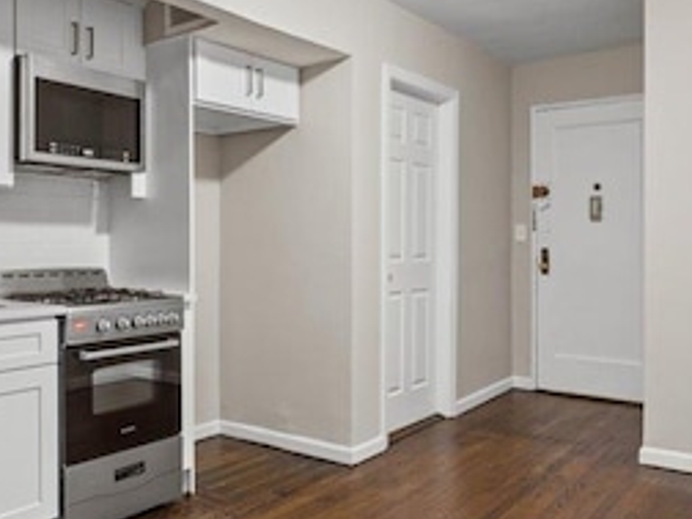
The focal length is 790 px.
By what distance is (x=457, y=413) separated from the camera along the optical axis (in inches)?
207

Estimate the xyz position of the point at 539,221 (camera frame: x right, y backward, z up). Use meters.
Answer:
(1.42, -6.00, 0.29)

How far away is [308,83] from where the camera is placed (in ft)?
14.1

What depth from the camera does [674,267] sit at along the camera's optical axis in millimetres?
4070

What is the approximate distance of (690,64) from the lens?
401 centimetres

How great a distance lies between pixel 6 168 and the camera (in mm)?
3115

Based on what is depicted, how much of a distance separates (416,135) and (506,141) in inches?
52.6

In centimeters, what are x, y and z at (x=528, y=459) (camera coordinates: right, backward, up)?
(95, -427, -107)

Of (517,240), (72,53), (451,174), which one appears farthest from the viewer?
(517,240)

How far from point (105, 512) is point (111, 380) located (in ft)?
1.72

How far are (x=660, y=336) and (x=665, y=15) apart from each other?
162 cm

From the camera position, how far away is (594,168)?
18.9 ft

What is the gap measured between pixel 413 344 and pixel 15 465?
8.90 feet

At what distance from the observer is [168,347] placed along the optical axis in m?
3.40

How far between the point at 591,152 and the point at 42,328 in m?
4.22

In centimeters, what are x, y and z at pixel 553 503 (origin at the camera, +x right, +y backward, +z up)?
(91, -358, -109)

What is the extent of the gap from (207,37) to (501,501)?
99.5 inches

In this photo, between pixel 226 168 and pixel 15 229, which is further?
pixel 226 168

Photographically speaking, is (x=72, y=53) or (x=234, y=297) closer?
(x=72, y=53)

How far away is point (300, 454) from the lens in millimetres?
4286

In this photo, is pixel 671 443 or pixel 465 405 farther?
pixel 465 405

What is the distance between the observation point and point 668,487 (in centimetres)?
383

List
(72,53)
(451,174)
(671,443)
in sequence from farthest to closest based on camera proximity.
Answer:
(451,174) > (671,443) > (72,53)
